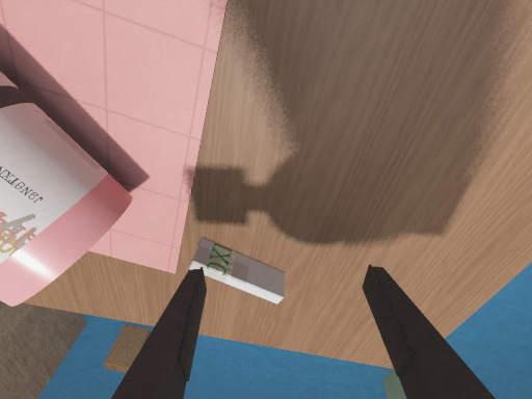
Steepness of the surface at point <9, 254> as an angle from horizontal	31°
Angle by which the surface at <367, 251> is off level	0°
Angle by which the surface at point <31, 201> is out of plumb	29°
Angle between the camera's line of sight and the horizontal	55°
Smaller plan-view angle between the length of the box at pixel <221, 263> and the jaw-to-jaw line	28°
